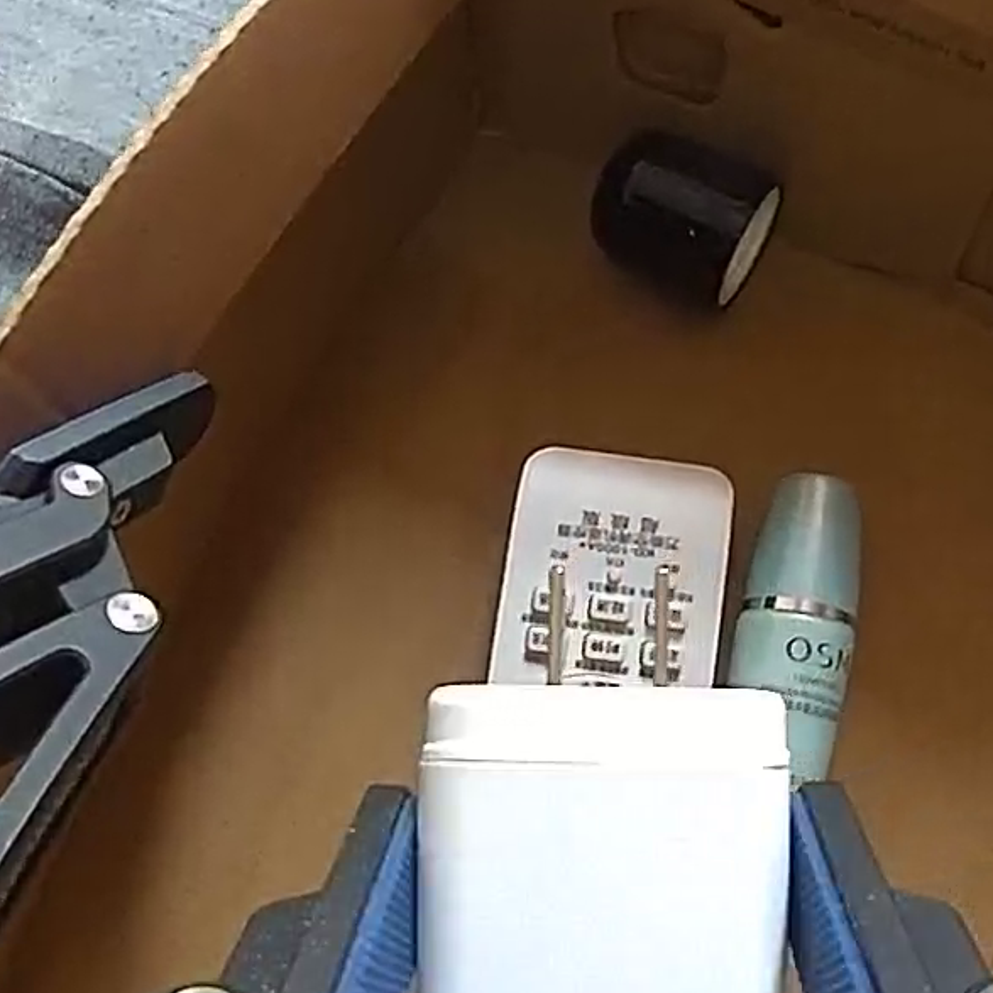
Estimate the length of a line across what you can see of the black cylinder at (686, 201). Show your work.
Physical size: about 4.0 cm
Endpoints: (653, 292), (708, 142)
Size in the image = sqrt((708 - 653)^2 + (292 - 142)^2) = 160 px
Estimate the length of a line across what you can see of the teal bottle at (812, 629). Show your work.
Physical size: about 2.7 cm
Endpoints: (736, 614), (857, 638)
Size in the image = sqrt((857 - 736)^2 + (638 - 614)^2) = 123 px
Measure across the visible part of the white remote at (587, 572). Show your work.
Physical size: about 4.8 cm
Endpoints: (503, 561), (726, 591)
Size in the image = sqrt((726 - 503)^2 + (591 - 561)^2) = 225 px
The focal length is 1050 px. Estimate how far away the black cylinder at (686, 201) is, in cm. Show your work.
Distance = focal length * physical size / size in the image = 1050 * 4.0 / 160 = 26.2 cm
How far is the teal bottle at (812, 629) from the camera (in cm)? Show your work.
Distance = focal length * physical size / size in the image = 1050 * 2.7 / 123 = 23.0 cm
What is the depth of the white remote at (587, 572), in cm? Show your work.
Distance = focal length * physical size / size in the image = 1050 * 4.8 / 225 = 22.4 cm
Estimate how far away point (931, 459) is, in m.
0.253
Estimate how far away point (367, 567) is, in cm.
24.5
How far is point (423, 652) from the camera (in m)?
0.239
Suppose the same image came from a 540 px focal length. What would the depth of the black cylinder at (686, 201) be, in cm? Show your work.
Distance = focal length * physical size / size in the image = 540 * 4.0 / 160 = 13.5 cm
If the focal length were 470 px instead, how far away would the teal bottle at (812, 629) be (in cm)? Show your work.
Distance = focal length * physical size / size in the image = 470 * 2.7 / 123 = 10.3 cm
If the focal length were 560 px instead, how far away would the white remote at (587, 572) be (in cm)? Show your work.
Distance = focal length * physical size / size in the image = 560 * 4.8 / 225 = 11.9 cm
